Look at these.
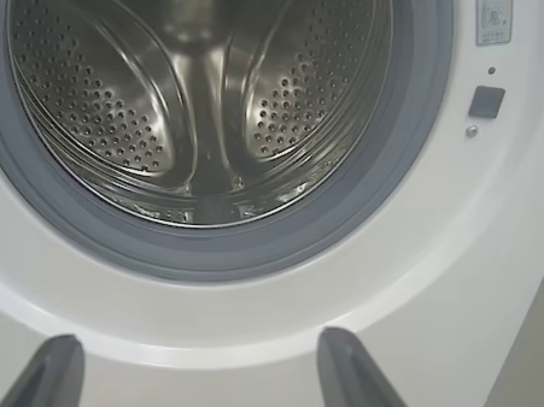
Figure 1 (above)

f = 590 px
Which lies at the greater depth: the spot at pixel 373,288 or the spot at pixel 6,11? The spot at pixel 373,288.
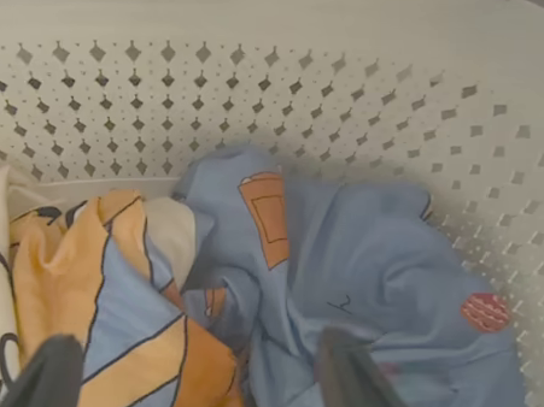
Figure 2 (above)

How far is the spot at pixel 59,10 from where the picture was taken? Maybe 7.1 inches.
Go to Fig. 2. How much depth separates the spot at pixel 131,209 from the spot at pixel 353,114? Close to 1.3 inches.
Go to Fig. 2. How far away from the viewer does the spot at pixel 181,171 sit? Estimated at 10.1 inches.
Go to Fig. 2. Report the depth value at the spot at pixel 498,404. Somewhere near 7.9 inches.
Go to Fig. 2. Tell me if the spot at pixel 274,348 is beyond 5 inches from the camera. yes
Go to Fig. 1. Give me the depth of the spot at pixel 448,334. Close to 20.0 inches.
